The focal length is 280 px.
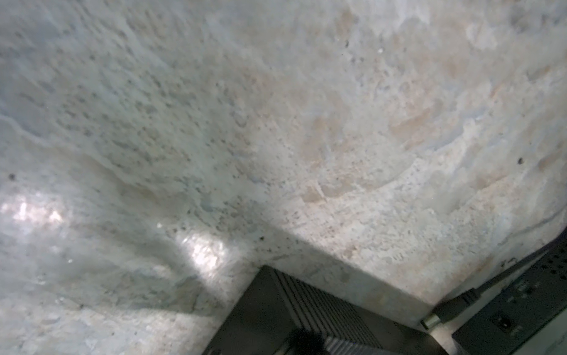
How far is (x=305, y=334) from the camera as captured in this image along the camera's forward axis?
8.6cm

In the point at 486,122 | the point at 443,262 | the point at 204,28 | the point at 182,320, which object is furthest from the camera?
the point at 443,262

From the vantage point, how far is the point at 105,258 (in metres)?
0.078

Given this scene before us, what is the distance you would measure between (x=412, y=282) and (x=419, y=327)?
0.042 m

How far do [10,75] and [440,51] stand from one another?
0.392 ft

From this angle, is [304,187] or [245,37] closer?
[245,37]

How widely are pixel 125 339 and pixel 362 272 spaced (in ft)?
0.325

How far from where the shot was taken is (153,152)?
74mm

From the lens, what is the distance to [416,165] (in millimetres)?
116

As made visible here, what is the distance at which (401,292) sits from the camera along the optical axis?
0.479 feet

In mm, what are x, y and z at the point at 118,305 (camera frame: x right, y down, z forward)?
(-54, 39, 84)

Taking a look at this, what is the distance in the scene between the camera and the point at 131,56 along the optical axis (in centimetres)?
6.5

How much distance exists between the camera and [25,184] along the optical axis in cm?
6.4

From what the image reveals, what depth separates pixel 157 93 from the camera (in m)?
0.070

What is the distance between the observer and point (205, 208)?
8.5 cm

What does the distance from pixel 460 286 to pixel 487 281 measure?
0.91 inches

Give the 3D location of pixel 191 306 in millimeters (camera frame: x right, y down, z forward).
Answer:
(-34, 44, 96)

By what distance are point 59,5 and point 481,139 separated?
147 mm

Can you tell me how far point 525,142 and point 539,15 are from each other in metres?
0.051

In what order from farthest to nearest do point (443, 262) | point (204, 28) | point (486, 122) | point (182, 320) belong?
point (443, 262)
point (486, 122)
point (182, 320)
point (204, 28)

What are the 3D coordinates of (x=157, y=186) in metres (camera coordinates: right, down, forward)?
(-0.036, 0.003, 0.077)

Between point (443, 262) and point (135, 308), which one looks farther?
point (443, 262)

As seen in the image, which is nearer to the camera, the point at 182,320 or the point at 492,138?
the point at 182,320
